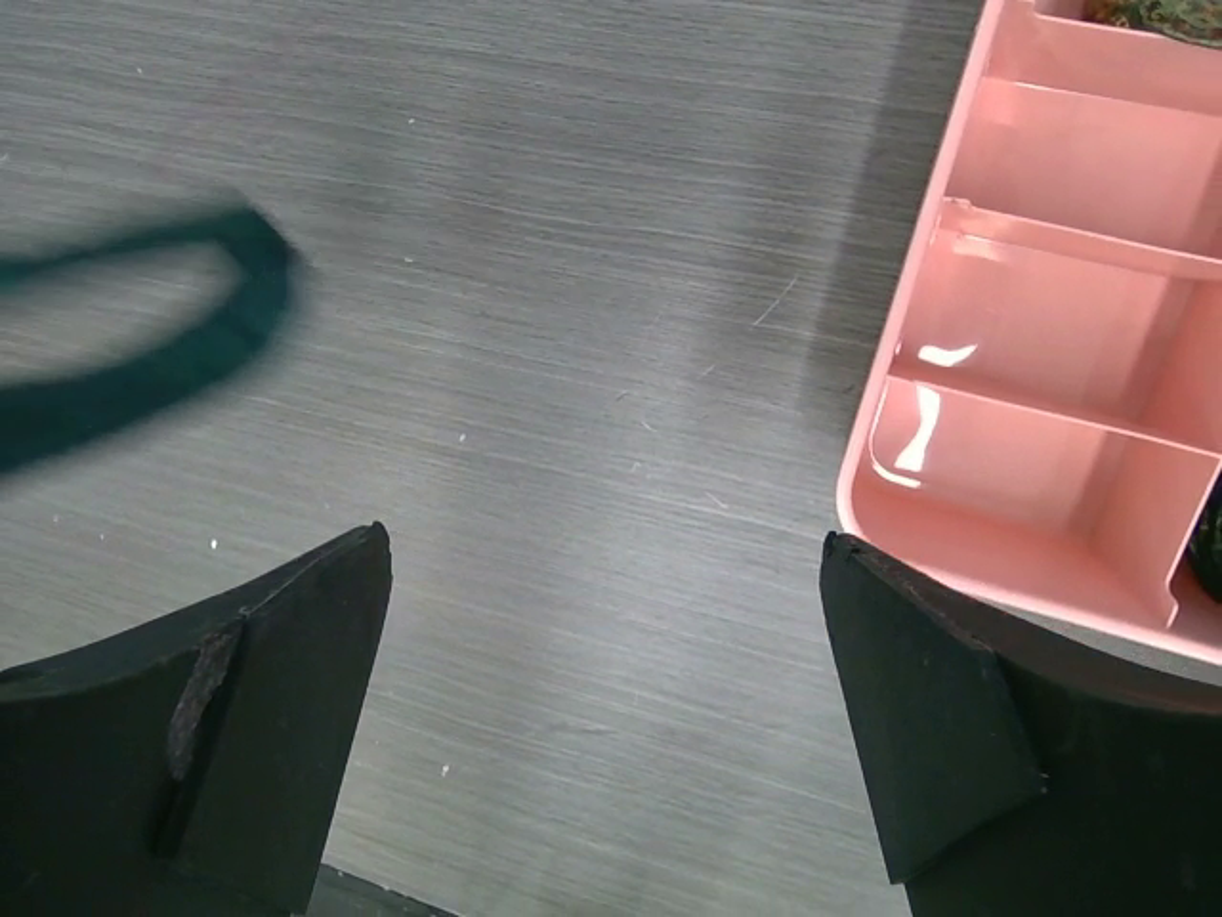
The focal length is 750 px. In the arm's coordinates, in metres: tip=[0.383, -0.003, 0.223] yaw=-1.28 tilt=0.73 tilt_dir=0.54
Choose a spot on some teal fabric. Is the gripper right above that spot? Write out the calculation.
Teal fabric: pixel (52, 419)
Spot straight below the gripper: (706, 424)
Error right in the picture ≈ -0.386 m
Error up in the picture ≈ -0.011 m
Picture right, in the arm's axes = (cos(yaw), sin(yaw)) = (cos(-1.28), sin(-1.28)) = (0.287, -0.958)
Picture up, in the arm's axes = (-sin(yaw), cos(yaw)) = (0.958, 0.287)
Move = error right × picture right + error up × picture up = -0.386 × (0.287, -0.958) + (-0.011) × (0.958, 0.287) = (-0.121, 0.367) m
New position = tip + move = (0.383, -0.003) + (-0.121, 0.367) = (0.262, 0.364) m
Distance to move = √((-0.121)² + 0.367²) = 0.386 m
Lined up (within 0.02 m)? 0.386 ≥ 0.02, so no
